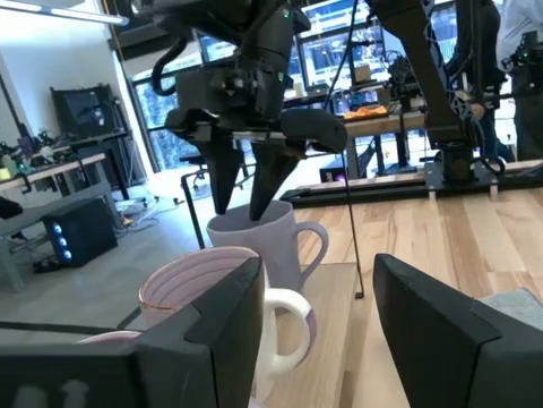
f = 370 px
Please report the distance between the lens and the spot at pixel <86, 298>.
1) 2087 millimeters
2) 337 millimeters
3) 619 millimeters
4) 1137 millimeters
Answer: 1
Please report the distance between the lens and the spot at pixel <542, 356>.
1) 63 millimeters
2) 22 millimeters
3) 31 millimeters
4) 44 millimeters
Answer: 4
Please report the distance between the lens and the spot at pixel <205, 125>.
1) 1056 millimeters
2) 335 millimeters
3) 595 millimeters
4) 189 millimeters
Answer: 2
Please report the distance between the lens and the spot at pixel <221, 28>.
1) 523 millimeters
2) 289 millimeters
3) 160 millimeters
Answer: 2
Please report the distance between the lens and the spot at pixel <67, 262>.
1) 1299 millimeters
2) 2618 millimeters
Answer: 2
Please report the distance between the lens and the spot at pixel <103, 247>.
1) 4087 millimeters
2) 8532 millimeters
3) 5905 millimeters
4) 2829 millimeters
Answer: 4
